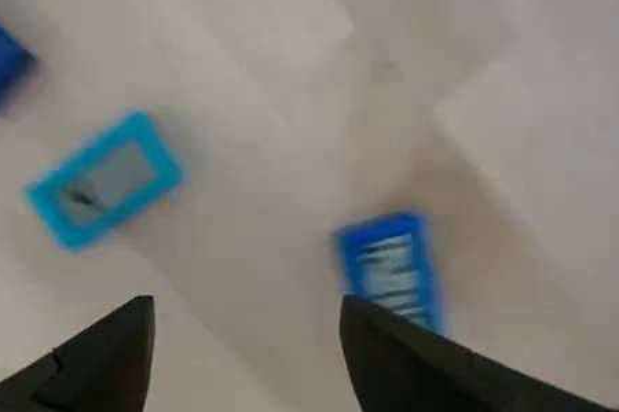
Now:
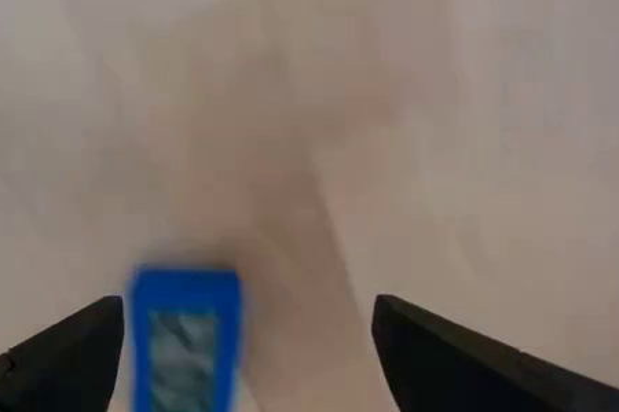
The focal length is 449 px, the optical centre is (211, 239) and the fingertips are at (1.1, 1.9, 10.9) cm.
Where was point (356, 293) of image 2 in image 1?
[511, 202]
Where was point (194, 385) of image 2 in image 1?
[403, 299]
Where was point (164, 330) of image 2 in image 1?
[367, 263]
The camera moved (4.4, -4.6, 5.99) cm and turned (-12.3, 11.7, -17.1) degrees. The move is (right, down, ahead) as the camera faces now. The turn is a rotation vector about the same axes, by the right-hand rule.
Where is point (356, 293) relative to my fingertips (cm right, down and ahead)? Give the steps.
In image 1: (511, 202)
Lens distortion: small
With the camera's turn undone = (511, 202) rotated by (12.3, -11.7, 17.1) degrees = (409, 183)
Parallax in y = 183 - 293 = -110 px
Pixels from centre = 183 - 239 = -56 px
Depth = (focal length · move down - pixels from centre · move ahead) / parallax = (449 · (-4.6) - (-56) · 5.99) / (-110) = (-2065.4 - (-335.44)) / (-110) = -1729.96 / (-110) = 15.7 cm
Right of the camera = (x - centre x) · depth / focal length = (356 - 211) · 15.7 / 449 = 5.1 cm
Down from the camera = (y - centre y) · depth / focal length = (293 - 239) · 15.7 / 449 = 1.9 cm
From the fingertips = (right, down, depth) - fingertips = (5.1, 1.9, 15.7) - (1.1, 1.9, 10.9) = (4.0, 0.0, 4.8) cm
Between the fingers? no
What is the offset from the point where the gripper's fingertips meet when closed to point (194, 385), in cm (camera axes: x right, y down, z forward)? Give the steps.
In image 1: (403, 299)
Lens distortion: small
With the camera's turn undone = (403, 299) rotated by (12.3, -11.7, 17.1) degrees = (291, 239)
Parallax in y = 239 - 385 = -146 px
Pixels from centre = 239 - 239 = 0 px
Depth = (focal length · move down - pixels from centre · move ahead) / parallax = (449 · (-4.6) - 0 · 5.99) / (-146) = (-2065.4 - 0) / (-146) = -2065.4 / (-146) = 14.1 cm
Right of the camera = (x - centre x) · depth / focal length = (194 - 211) · 14.1 / 449 = -0.5 cm
Down from the camera = (y - centre y) · depth / focal length = (385 - 239) · 14.1 / 449 = 4.6 cm
From the fingertips = (right, down, depth) - fingertips = (-0.5, 4.6, 14.1) - (1.1, 1.9, 10.9) = (-1.6, 2.7, 3.2) cm
Between the fingers? no
